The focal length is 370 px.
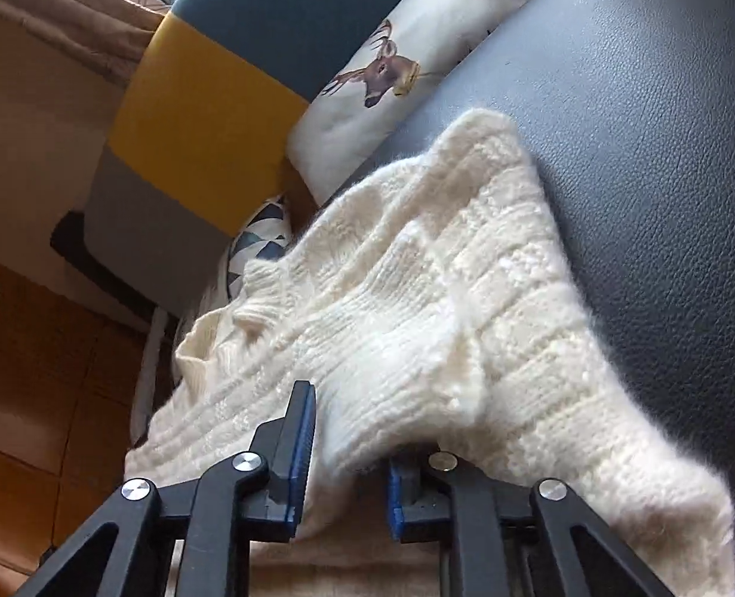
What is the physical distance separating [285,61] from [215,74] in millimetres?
152

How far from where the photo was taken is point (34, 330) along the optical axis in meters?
1.037

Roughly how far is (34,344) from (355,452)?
1.603 m

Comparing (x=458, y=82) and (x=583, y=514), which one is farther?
(x=458, y=82)

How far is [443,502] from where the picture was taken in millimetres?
73

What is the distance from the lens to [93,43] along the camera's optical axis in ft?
1.842

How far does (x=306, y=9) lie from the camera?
54.4cm

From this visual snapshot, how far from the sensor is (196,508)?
6.1 centimetres

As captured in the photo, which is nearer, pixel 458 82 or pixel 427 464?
pixel 427 464

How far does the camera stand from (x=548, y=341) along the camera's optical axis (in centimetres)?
9.3

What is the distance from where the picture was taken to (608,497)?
0.065m

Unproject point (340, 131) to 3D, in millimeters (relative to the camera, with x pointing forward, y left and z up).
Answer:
(529, 39, 258)

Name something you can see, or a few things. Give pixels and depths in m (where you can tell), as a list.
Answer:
- cream knit sweater [429, 305]
- deer-print cushion [381, 96]: 0.481 m

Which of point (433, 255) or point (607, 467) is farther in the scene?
point (433, 255)

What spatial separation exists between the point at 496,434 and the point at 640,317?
0.058 m

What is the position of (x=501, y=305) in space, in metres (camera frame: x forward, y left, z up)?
(0.105, -0.040, -0.002)

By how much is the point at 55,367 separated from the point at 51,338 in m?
0.138

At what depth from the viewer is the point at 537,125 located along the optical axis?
14.7 cm
